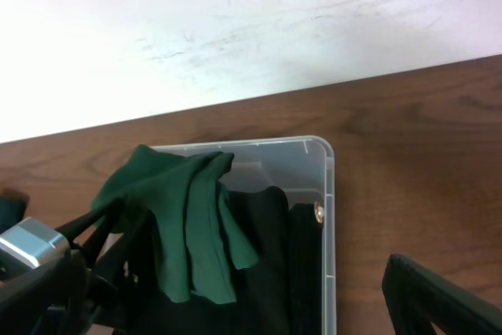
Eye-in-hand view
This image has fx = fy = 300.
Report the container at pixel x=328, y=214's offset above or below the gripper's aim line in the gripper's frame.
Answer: 4.0 inches down
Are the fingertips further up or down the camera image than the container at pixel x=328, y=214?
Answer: down
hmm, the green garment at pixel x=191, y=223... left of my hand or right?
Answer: left
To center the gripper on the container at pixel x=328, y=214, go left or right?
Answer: right
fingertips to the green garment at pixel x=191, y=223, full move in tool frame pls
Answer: 1.8 inches to the left, 4.3 inches down, 7.2 inches forward
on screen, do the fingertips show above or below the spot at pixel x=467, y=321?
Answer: above
